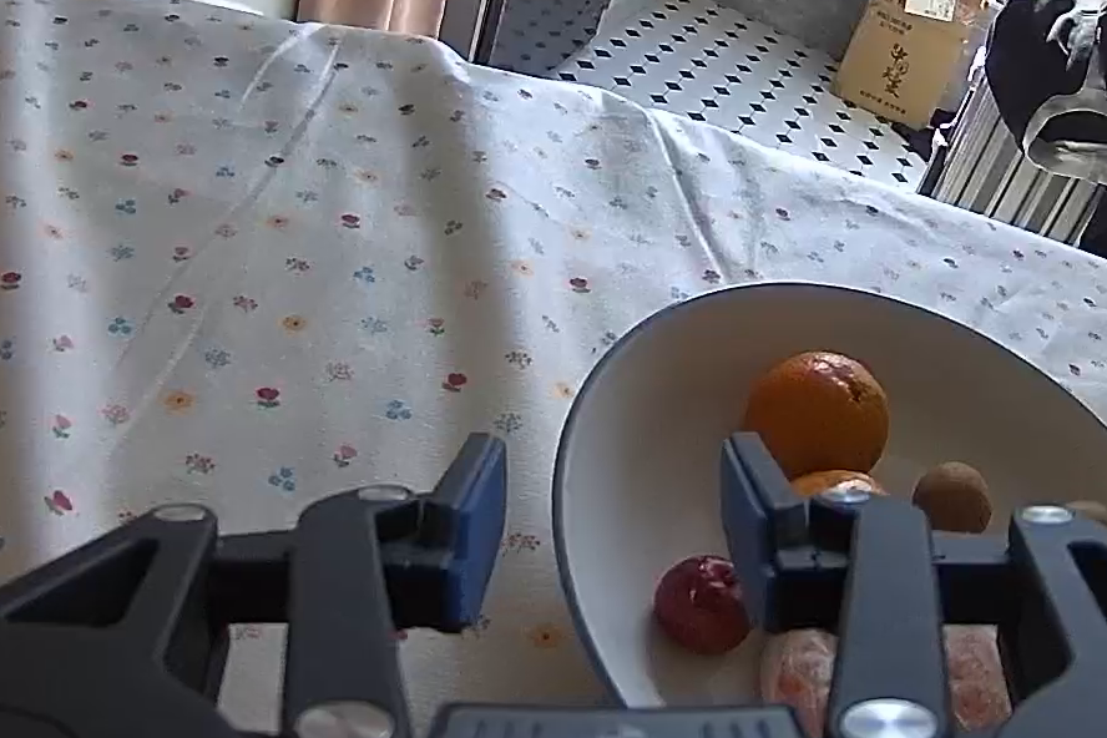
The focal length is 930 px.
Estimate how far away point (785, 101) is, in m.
2.29
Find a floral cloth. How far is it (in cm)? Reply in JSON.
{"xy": [104, 254], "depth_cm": 26.2}
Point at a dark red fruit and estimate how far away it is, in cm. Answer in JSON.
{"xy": [699, 610], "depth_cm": 20.5}
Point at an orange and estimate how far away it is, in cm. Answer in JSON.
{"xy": [817, 407], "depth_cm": 25.2}
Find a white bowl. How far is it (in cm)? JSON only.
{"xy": [651, 418], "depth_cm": 24.3}
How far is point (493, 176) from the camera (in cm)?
34.2
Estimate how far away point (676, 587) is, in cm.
20.9
